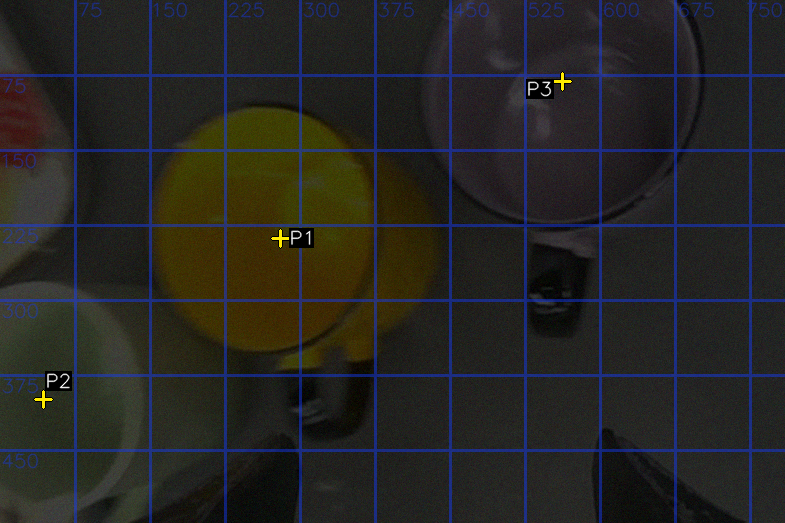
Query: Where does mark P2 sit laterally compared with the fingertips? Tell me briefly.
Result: Laterally, mark P2 lies away from the gripper tips by 17.8cm to the left.
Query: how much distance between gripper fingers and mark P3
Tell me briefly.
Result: The distance separating mark P3 from the fingertips is 22.8cm.
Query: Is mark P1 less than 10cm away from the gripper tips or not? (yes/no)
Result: no
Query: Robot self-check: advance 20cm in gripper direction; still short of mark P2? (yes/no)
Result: no
